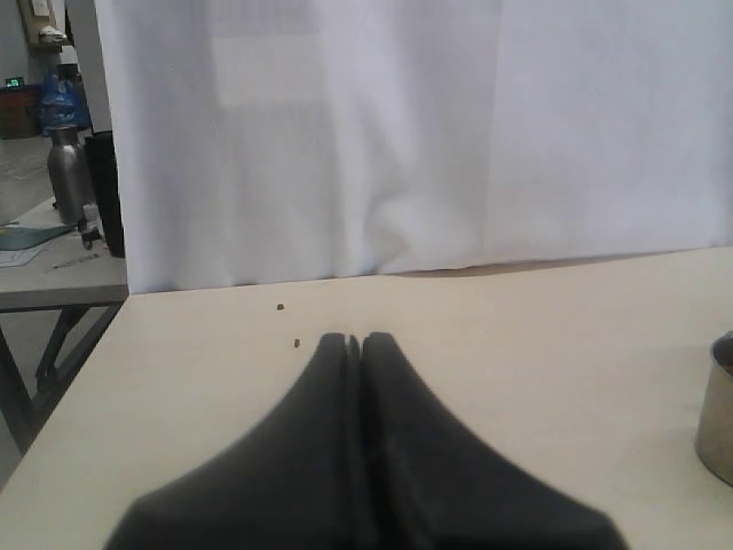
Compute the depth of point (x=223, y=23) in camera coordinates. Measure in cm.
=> 52.0 cm
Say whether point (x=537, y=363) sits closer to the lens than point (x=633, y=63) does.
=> Yes
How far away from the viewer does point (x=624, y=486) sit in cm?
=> 34.7 cm
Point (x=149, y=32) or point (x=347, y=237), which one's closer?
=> Point (x=149, y=32)
